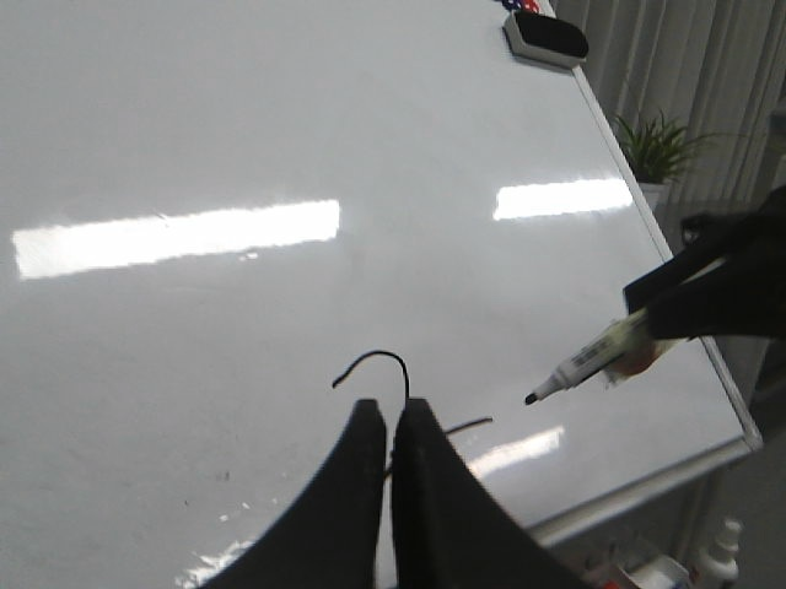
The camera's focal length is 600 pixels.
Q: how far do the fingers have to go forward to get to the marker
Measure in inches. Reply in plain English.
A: The axial distance from the jaws to the marker is 6.7 inches.
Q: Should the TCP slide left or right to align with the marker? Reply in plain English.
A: Horizontally, the marker is offset from the gripper to the right.
